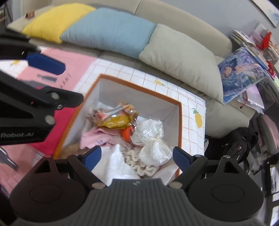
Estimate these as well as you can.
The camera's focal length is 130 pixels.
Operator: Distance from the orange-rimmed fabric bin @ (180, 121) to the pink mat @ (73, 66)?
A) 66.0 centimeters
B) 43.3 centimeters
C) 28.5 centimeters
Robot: B)
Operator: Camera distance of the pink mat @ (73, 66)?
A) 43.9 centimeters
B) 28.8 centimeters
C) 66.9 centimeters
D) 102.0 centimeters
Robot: A)
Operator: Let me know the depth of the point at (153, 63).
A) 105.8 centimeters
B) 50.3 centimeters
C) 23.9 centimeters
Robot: B)
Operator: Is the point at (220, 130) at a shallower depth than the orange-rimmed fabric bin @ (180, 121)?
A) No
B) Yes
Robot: A)
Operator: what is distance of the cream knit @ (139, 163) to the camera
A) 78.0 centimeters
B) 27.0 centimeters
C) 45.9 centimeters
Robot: B)
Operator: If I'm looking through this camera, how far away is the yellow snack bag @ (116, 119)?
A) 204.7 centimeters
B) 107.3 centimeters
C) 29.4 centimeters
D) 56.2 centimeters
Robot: C)
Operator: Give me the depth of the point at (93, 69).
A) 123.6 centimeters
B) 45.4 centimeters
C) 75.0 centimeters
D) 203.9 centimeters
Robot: B)
